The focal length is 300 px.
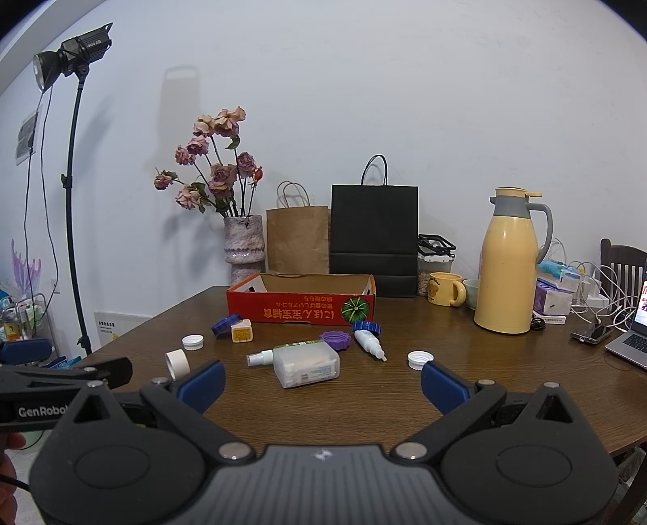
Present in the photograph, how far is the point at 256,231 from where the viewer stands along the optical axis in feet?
2.972

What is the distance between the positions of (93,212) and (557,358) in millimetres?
1726

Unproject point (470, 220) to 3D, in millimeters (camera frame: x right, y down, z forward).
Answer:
(485, -237, 899)

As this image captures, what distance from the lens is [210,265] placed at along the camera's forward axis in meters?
1.054

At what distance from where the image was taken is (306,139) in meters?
0.903

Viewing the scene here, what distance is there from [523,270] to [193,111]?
1.181 m

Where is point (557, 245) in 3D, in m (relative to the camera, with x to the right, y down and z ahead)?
(0.867, -0.172, 0.867)

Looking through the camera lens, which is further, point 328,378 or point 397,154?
point 397,154

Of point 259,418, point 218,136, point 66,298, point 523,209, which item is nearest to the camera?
point 259,418

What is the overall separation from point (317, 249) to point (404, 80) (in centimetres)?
66.2

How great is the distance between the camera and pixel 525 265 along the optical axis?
0.519 meters

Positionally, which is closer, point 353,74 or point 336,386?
point 336,386

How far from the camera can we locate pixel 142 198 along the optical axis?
3.356ft

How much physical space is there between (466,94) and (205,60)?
0.986 metres

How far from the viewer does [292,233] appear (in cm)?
92.5

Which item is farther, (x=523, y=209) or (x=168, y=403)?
(x=523, y=209)

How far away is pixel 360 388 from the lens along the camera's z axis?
0.402 meters

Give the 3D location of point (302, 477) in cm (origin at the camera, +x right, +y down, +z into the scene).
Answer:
(-0.4, 3.4, 4.8)

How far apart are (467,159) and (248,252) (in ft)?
2.553

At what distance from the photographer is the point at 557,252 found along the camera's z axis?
87.3cm

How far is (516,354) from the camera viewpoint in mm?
466

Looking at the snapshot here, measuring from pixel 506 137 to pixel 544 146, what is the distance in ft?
0.556

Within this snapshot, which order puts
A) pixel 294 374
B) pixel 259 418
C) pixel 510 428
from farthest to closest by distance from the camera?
pixel 294 374 → pixel 259 418 → pixel 510 428
